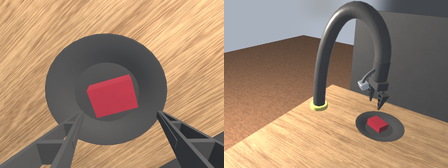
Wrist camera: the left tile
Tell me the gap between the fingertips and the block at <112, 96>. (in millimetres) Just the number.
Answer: 90
